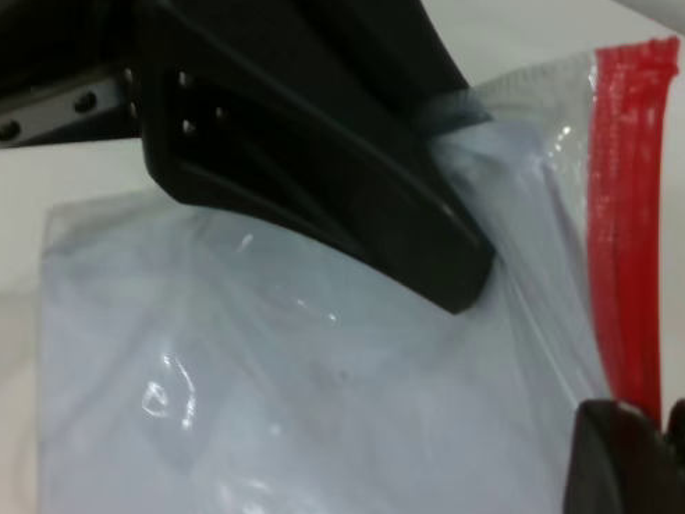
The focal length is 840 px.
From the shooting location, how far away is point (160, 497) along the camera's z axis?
1.042ft

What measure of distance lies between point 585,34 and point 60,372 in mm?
293

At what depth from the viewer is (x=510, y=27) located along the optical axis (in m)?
0.443

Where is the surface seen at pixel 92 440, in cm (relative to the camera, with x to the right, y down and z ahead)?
(-10.1, 7.4, 34.0)

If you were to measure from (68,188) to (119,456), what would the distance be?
0.173 metres

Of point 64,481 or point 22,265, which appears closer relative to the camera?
point 64,481

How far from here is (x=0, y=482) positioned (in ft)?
1.107

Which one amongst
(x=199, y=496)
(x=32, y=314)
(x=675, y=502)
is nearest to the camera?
(x=675, y=502)

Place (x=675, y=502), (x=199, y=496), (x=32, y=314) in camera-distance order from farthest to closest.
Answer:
(x=32, y=314) → (x=199, y=496) → (x=675, y=502)

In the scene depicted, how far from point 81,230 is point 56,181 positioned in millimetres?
52

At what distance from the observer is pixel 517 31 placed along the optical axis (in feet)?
1.437

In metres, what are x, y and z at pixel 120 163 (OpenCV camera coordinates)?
(-0.119, -0.050, 0.450)

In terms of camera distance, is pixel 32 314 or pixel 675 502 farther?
pixel 32 314

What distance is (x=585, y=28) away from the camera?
424 millimetres

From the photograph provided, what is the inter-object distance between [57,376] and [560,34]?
288mm

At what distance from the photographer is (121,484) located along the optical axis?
1.065 ft

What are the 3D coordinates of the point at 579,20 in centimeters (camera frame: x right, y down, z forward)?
(11.8, -11.8, 42.9)

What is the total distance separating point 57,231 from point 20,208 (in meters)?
0.041

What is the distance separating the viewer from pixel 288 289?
0.360 metres

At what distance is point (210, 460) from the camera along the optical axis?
1.058ft

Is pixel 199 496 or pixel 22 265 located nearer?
pixel 199 496

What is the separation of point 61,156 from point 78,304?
0.120 meters

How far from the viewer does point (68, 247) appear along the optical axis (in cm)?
41.2
